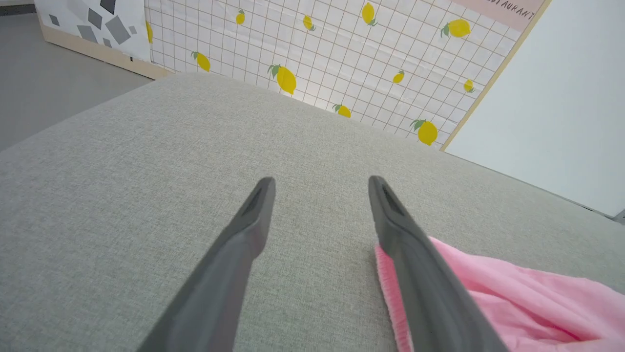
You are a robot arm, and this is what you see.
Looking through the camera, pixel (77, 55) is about 102.1cm away.
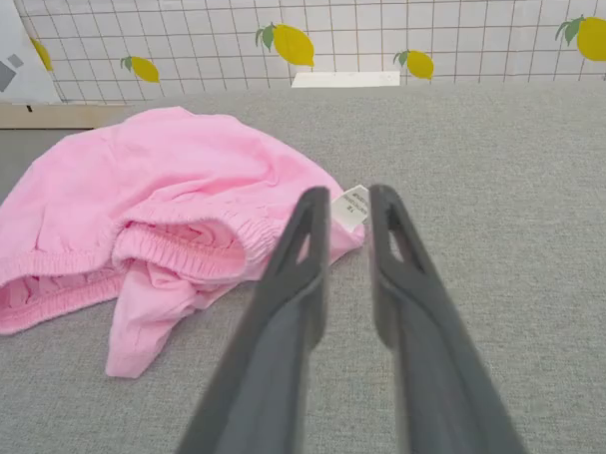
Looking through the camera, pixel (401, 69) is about 96.4cm away.
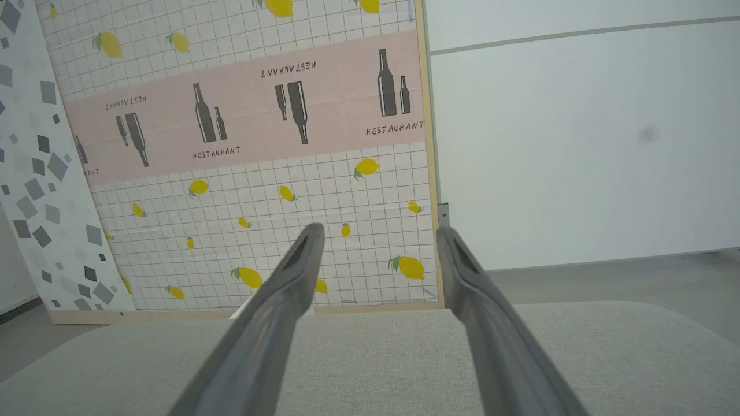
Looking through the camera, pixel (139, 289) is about 113.6cm away.
